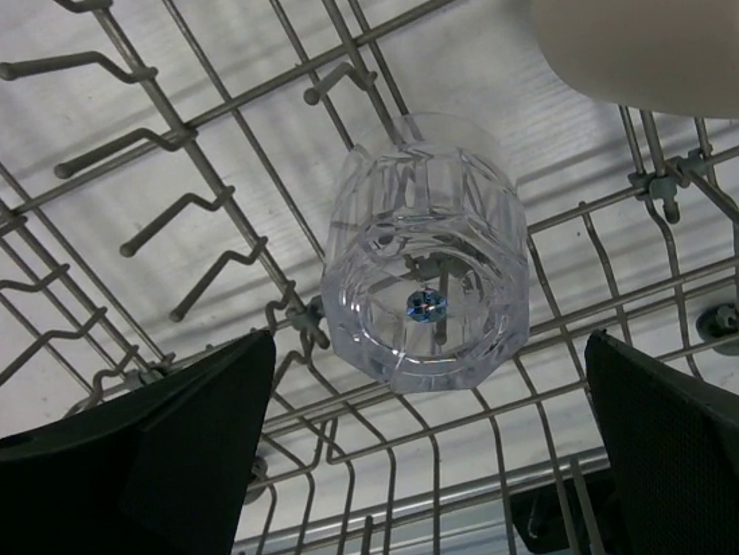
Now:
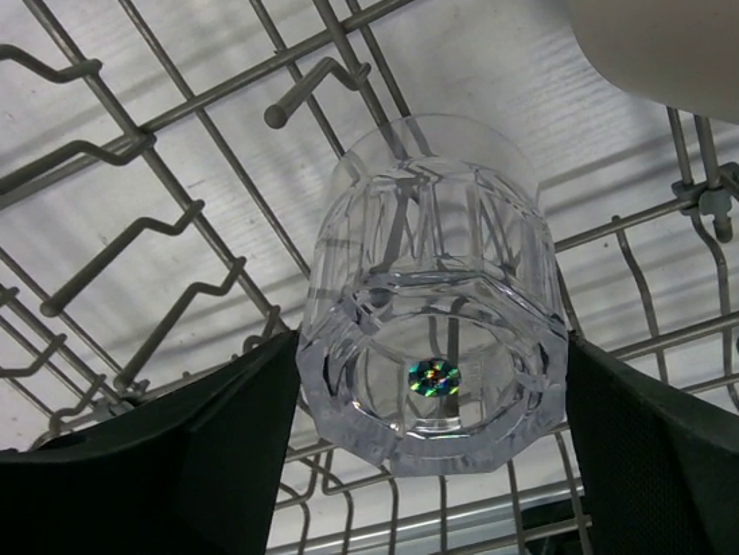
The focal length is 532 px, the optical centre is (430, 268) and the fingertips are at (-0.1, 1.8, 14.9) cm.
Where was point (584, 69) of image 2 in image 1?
[554, 80]
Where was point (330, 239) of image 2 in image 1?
[341, 218]
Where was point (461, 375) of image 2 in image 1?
[448, 305]
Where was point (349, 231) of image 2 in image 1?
[357, 202]
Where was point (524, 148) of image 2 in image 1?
[505, 147]
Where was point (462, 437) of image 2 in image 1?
[449, 361]
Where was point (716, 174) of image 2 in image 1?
[662, 165]
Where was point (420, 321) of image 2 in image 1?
[417, 259]
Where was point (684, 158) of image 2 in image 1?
[636, 153]
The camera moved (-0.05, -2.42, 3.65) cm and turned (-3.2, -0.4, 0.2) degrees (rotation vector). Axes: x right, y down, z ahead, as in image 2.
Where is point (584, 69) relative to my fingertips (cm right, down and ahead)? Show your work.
In image 1: (554, 80)
Lens distortion: small
Without the rotation = (554, 80) rotated by (3.2, 0.4, -0.2) degrees = (560, 45)
Disparity in x = 560 - 584 = -24 px
Pixels from centre = 560 - 430 = 130 px
Depth = (focal length · move right - pixels from centre · move ahead) / disparity = (532 · (-0.05) - 130 · 3.65) / (-24) = (-26.6 - 474.5) / (-24) = -501.1 / (-24) = 20.9 cm
Right of the camera = (x - centre x) · depth / focal length = (584 - 430) · 20.9 / 532 = 6.0 cm
Down from the camera = (y - centre y) · depth / focal length = (69 - 268) · 20.9 / 532 = -7.8 cm
From the fingertips = (right, down, depth) - fingertips = (6.0, -7.8, 20.9) - (-0.1, 1.8, 14.9) = (6.1, -9.6, 6.0) cm
Would closing now pinch that exact spot? no
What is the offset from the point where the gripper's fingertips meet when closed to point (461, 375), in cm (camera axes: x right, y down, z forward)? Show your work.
In image 1: (448, 305)
Lens distortion: small
Without the rotation = (448, 305) rotated by (3.2, 0.4, -0.2) degrees = (452, 275)
Disparity in y = 275 - 375 = -100 px
Pixels from centre = 275 - 268 = 7 px
Depth = (focal length · move down - pixels from centre · move ahead) / disparity = (532 · (-2.42) - 7 · 3.65) / (-100) = (-1287.44 - 25.55) / (-100) = -1312.99 / (-100) = 13.1 cm
Right of the camera = (x - centre x) · depth / focal length = (461 - 430) · 13.1 / 532 = 0.8 cm
Down from the camera = (y - centre y) · depth / focal length = (375 - 268) · 13.1 / 532 = 2.6 cm
From the fingertips = (right, down, depth) - fingertips = (0.8, 2.6, 13.1) - (-0.1, 1.8, 14.9) = (0.9, 0.8, -1.8) cm
Would closing now pinch that exact spot? yes
